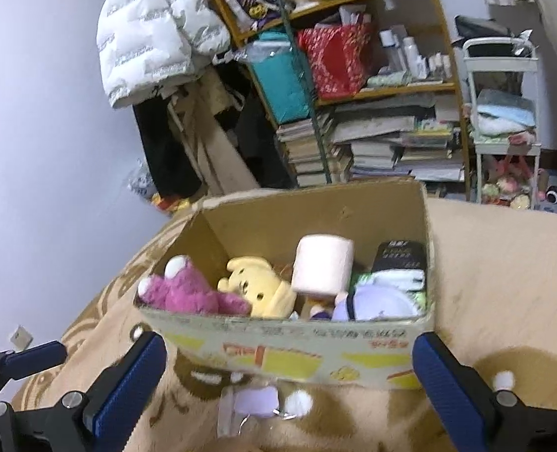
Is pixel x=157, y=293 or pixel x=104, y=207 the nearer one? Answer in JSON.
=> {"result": "pixel x=157, y=293"}
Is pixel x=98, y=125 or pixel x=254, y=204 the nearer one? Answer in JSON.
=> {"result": "pixel x=254, y=204"}
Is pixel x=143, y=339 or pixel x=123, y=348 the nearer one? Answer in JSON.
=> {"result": "pixel x=143, y=339"}
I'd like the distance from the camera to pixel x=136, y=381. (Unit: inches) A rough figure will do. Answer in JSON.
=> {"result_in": 3}
